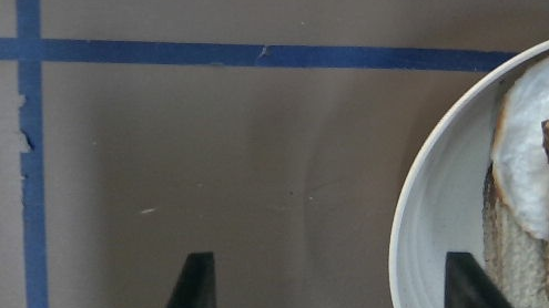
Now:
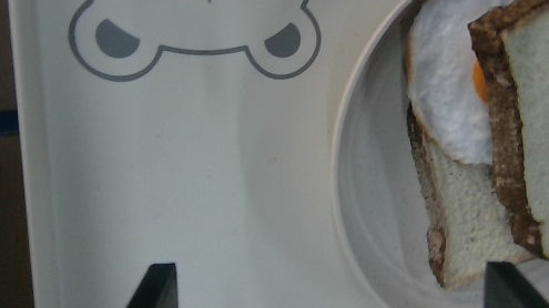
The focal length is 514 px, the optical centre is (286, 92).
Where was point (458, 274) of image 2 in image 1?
out of view
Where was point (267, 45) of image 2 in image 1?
out of view
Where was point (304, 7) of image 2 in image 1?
out of view
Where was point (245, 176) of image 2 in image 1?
out of view
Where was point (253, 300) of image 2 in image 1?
out of view
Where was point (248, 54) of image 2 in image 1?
out of view
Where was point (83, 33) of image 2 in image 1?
out of view
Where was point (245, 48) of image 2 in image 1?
out of view
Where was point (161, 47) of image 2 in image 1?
out of view
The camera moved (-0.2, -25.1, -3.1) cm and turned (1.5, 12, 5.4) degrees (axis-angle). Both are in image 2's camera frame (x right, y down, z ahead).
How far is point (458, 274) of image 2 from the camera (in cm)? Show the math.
Same point in image 1: out of view, so can't triangulate
Estimated depth ~ 25.4 cm
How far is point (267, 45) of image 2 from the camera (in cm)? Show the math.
Same point in image 1: out of view, so can't triangulate
Estimated depth ~ 22.8 cm
